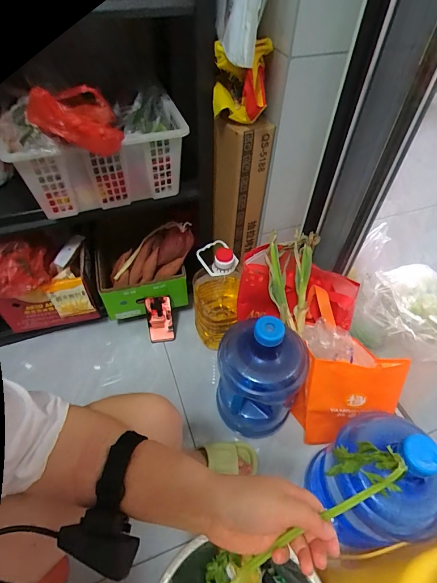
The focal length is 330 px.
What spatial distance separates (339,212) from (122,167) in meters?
0.569

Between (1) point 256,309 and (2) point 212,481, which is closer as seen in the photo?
(2) point 212,481

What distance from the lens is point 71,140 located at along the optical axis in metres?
0.507

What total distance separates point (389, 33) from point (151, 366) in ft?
3.260

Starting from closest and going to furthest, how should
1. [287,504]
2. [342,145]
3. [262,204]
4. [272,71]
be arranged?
[287,504]
[272,71]
[342,145]
[262,204]

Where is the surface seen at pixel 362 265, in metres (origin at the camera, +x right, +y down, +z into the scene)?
(0.535, -0.098, 1.231)

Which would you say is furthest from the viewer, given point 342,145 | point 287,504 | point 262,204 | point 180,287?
point 180,287

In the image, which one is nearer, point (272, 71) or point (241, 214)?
point (272, 71)

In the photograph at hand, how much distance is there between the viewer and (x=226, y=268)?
84.0cm

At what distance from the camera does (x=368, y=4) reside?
1.883 feet

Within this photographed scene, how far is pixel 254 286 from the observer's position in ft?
2.606

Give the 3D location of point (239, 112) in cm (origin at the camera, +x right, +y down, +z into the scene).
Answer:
(4.2, -36.3, 67.3)

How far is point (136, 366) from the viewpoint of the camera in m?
1.079

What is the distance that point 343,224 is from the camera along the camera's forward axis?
922 millimetres

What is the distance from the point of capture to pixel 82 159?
65.9 centimetres

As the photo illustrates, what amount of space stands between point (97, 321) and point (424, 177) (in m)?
1.563

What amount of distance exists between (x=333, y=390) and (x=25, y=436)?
60.5 cm

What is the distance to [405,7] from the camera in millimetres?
565

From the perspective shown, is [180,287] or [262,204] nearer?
[262,204]

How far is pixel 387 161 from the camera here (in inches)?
27.78

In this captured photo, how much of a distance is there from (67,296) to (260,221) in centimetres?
56.8

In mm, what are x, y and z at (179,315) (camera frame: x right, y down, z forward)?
(-134, 80, 1125)

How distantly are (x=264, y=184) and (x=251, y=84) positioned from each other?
0.763 ft
